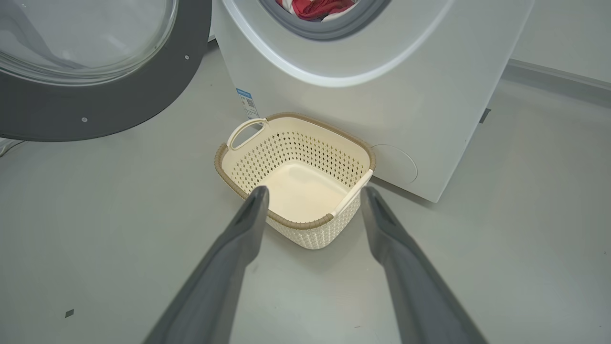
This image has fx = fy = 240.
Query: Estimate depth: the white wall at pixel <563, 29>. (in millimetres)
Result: The white wall at pixel <563, 29> lies at roughly 592 mm from the camera.
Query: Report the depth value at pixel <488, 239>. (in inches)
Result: Pixel <488, 239> has a depth from the camera of 18.0 in.
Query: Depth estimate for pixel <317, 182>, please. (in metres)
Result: Seen from the camera, pixel <317, 182> lies at a depth of 0.592 m.
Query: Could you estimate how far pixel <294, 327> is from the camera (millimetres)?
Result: The distance between the lens and pixel <294, 327> is 399 mm.
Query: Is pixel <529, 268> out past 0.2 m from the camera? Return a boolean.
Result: True
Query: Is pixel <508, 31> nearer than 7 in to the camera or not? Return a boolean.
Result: False
